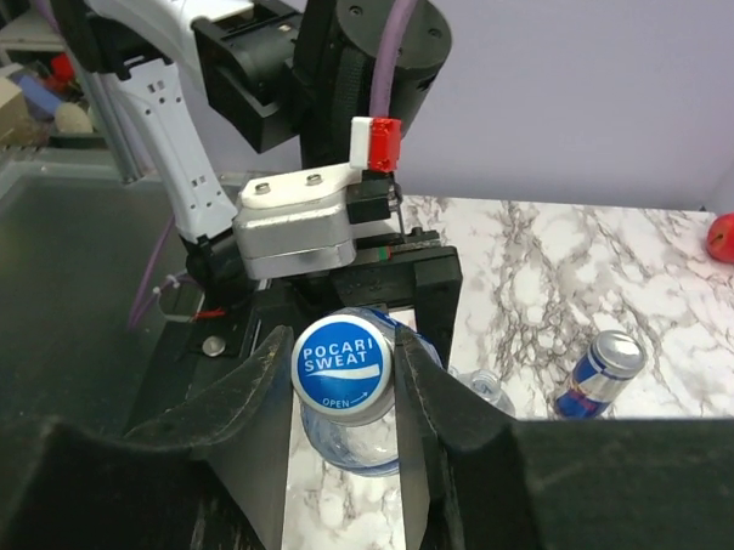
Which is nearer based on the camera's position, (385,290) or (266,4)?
(385,290)

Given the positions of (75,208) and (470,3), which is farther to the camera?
(75,208)

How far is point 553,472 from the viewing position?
32 millimetres

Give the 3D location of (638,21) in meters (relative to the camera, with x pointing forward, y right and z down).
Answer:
(0.646, 0.372, -0.348)

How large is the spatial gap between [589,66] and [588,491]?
2.637ft

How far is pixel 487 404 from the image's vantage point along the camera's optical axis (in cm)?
8.5

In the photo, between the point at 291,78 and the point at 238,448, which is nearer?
the point at 238,448

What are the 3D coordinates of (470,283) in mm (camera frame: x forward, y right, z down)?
(716, 156, 13)

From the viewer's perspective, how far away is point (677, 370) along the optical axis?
2.043ft

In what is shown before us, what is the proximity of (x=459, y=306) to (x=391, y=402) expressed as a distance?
0.561m

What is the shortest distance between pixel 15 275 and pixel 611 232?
948 mm

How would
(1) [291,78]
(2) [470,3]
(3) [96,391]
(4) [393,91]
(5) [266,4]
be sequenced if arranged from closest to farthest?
(4) [393,91], (1) [291,78], (5) [266,4], (3) [96,391], (2) [470,3]

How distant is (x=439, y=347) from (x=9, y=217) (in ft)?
2.811

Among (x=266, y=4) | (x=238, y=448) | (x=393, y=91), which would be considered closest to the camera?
(x=238, y=448)

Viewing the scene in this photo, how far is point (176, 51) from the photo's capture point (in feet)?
1.085

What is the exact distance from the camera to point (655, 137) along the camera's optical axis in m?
0.778

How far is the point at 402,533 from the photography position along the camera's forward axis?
49.2cm

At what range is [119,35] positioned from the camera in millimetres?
428

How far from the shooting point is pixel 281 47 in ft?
0.943

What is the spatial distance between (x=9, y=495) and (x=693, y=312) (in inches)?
32.31

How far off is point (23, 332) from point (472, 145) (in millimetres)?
734

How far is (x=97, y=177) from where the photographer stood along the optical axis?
0.870 meters

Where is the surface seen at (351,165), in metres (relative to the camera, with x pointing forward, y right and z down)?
(0.173, -0.005, -0.039)
